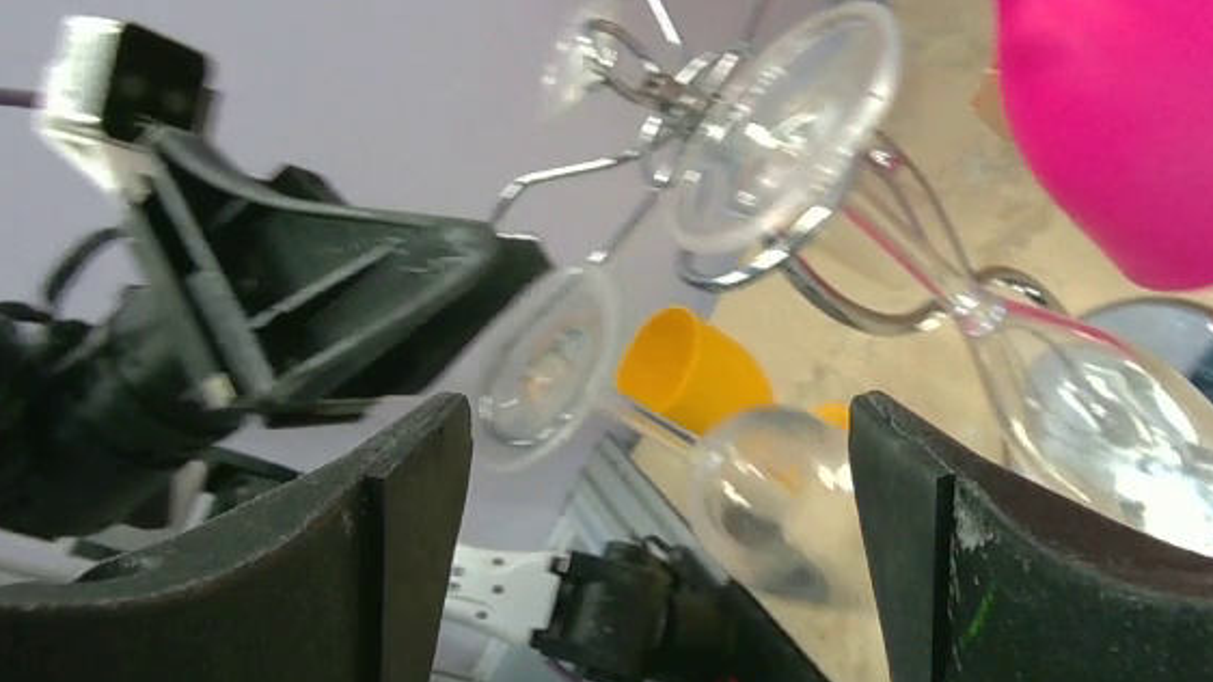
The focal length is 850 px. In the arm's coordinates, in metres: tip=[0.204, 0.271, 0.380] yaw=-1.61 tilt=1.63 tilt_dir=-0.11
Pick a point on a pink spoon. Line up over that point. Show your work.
Pink spoon: at (1173, 115)
Where the gripper would land: below the image
Gap right in the image ≈ 0.084 m
Gap up in the image ≈ 0.110 m
Image right, in the arm's axes = (cos(yaw), sin(yaw)) = (cos(-1.61), sin(-1.61)) = (-0.039, -0.999)
Image up, in the arm's axes = (-sin(yaw), cos(yaw)) = (0.999, -0.039)
Move = gap right × image right + gap up × image up = 0.084 × (-0.039, -0.999) + 0.110 × (0.999, -0.039) = (0.107, -0.088) m
New position = tip + move = (0.204, 0.271) + (0.107, -0.088) = (0.311, 0.183) m
Distance to move = √(0.107² + (-0.088)²) = 0.139 m
Lined up to begin with (within 0.02 m)? 0.139 ≥ 0.02, so no
